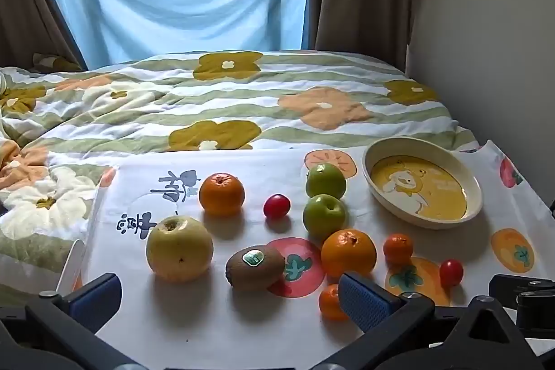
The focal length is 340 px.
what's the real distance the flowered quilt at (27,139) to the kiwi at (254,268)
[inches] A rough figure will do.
39 in
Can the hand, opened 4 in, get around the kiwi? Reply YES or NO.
YES
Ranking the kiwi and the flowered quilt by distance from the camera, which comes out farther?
the flowered quilt
